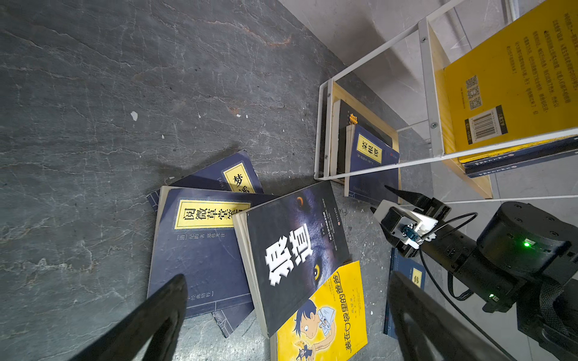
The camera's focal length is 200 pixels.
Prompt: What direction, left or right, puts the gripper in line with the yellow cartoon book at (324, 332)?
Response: right

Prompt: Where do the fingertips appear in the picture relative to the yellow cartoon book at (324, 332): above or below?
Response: above

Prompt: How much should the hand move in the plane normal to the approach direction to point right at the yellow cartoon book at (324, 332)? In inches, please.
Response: right: 2.3 / down: 10.8

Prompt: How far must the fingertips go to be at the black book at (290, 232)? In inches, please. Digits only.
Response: 7.8

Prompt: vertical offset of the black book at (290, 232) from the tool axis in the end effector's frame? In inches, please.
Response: down: 4.6

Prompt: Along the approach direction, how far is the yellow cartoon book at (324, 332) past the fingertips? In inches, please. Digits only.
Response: 4.7

